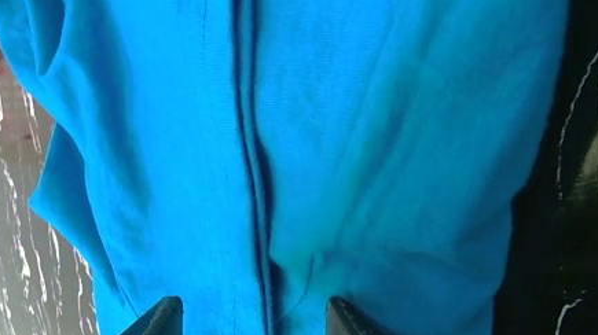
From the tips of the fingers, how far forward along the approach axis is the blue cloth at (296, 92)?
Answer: 1.2 in
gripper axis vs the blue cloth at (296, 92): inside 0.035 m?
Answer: No
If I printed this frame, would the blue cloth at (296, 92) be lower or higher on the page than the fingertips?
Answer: Higher
